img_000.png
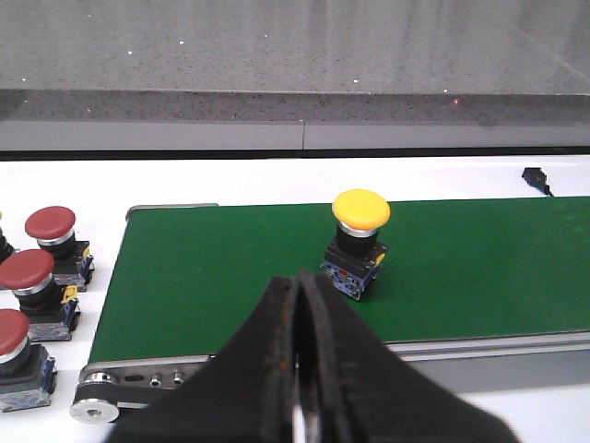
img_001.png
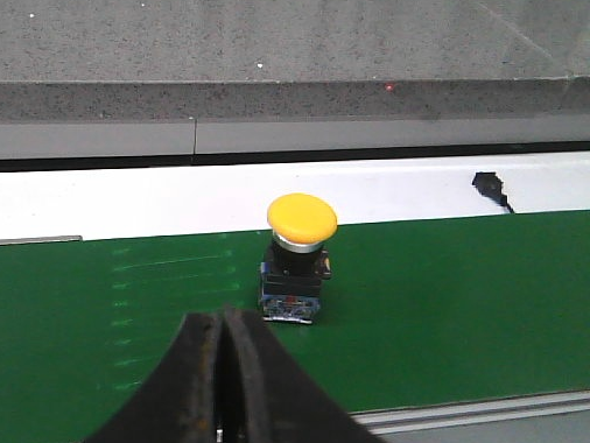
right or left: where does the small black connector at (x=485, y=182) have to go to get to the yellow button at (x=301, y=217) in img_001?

left

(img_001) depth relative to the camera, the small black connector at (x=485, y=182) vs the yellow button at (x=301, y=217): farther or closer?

farther

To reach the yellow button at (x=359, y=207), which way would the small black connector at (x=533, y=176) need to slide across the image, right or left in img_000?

left

